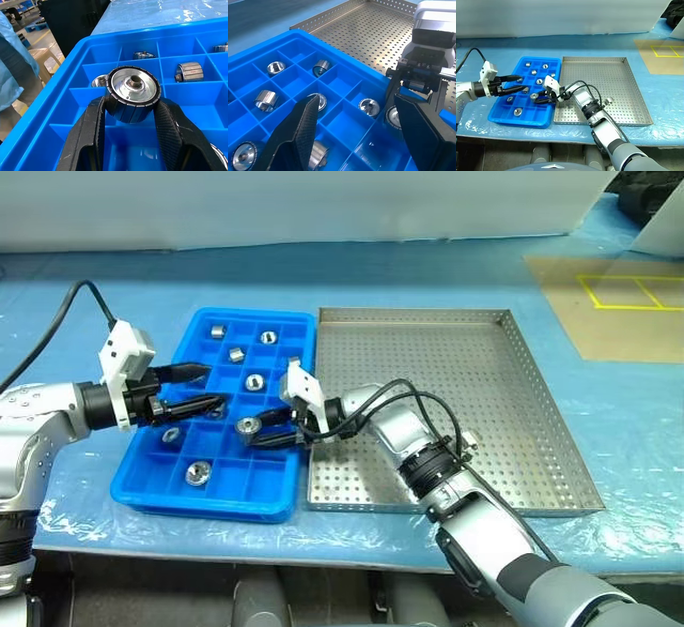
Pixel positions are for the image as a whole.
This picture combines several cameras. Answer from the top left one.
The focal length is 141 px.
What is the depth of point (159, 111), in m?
0.086
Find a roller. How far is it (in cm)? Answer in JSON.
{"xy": [132, 93], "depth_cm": 8.6}
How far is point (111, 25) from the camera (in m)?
0.415
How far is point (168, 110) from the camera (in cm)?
7.4
